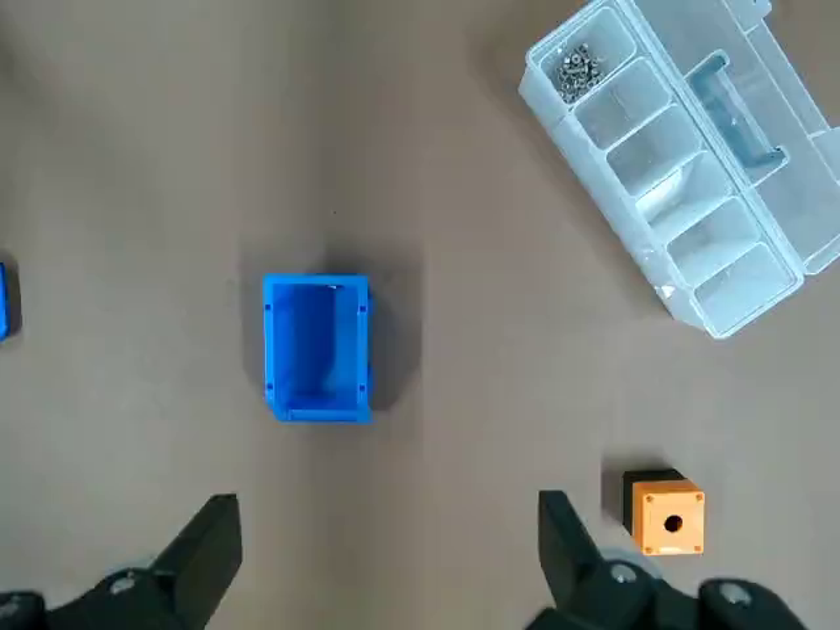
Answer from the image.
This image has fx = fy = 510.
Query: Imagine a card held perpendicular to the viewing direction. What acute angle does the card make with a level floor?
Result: 7°
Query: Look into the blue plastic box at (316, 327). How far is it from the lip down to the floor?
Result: 8 cm
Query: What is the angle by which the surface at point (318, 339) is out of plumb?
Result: 86°
